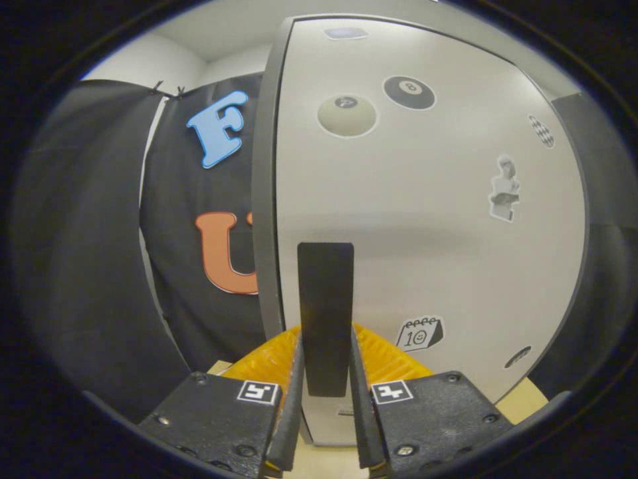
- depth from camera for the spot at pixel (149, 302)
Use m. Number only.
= 0.61
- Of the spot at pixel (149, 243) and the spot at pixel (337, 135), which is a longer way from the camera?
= spot at pixel (149, 243)
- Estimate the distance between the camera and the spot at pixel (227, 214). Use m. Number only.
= 0.69
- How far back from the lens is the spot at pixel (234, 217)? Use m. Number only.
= 0.69
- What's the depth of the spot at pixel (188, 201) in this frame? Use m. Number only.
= 0.68
